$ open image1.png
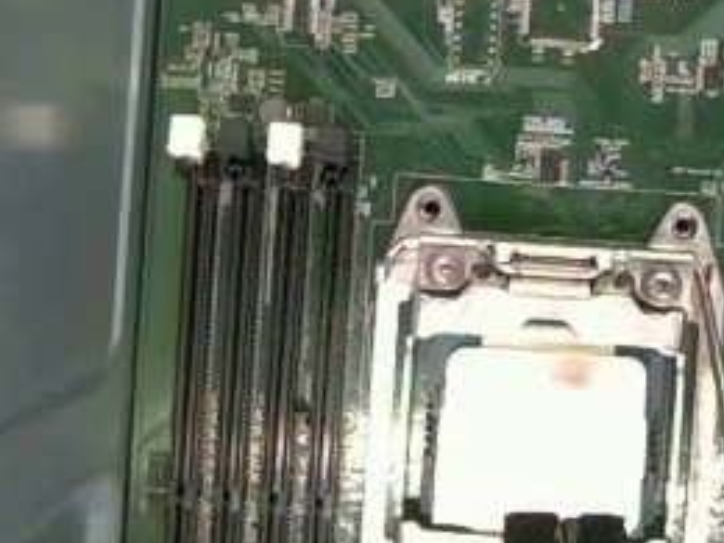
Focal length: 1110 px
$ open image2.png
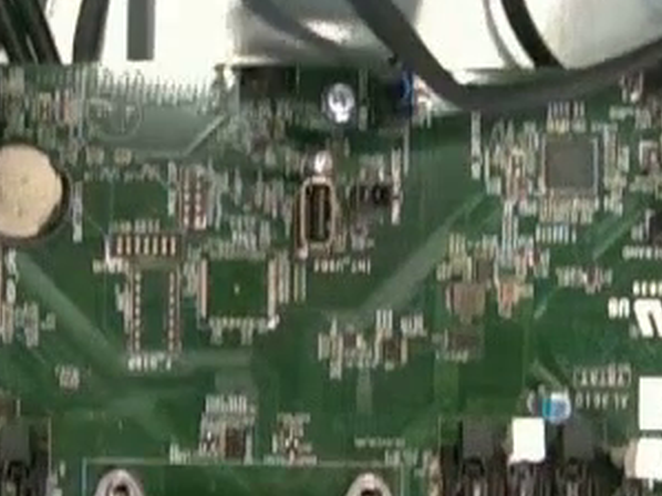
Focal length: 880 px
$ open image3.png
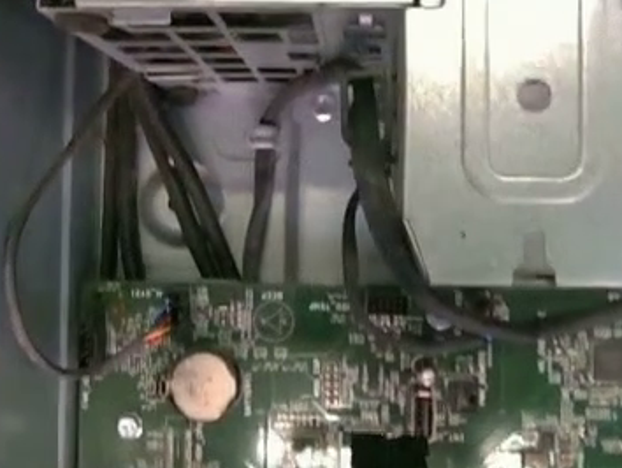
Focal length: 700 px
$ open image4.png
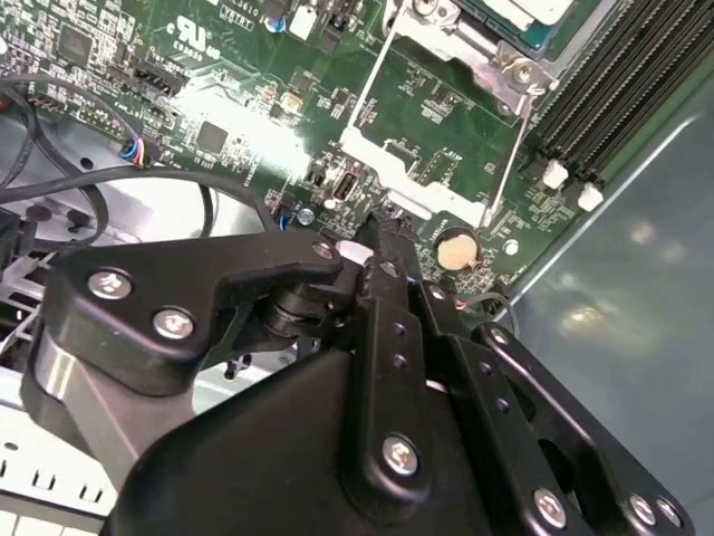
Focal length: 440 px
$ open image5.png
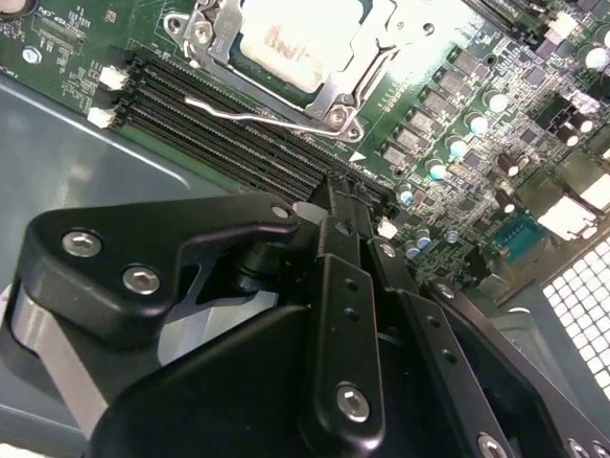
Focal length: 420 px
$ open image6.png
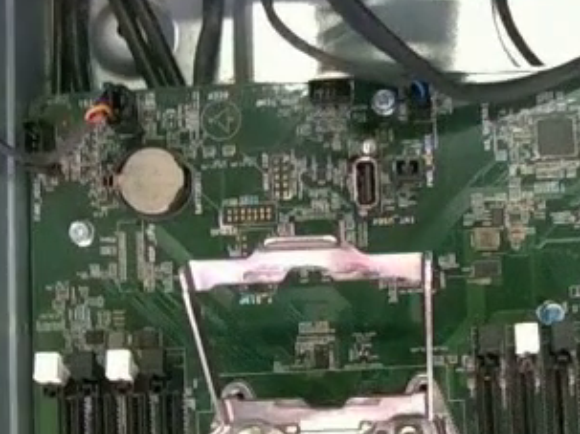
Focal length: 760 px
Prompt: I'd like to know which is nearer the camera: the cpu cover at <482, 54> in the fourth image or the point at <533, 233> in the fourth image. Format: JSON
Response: {"estimate": "cpu cover at <482, 54> in the fourth image"}

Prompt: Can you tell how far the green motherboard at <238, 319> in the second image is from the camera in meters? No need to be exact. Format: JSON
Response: {"estimate_m": 0.19}

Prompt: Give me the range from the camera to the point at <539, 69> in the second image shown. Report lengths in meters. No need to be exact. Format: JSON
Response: {"estimate_m": 0.21}

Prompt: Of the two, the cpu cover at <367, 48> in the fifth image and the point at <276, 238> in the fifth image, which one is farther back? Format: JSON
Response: {"estimate": "cpu cover at <367, 48> in the fifth image"}

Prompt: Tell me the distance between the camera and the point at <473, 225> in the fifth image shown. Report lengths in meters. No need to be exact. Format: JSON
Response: {"estimate_m": 0.23}

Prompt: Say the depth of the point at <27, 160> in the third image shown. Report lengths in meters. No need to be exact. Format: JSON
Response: {"estimate_m": 0.19}

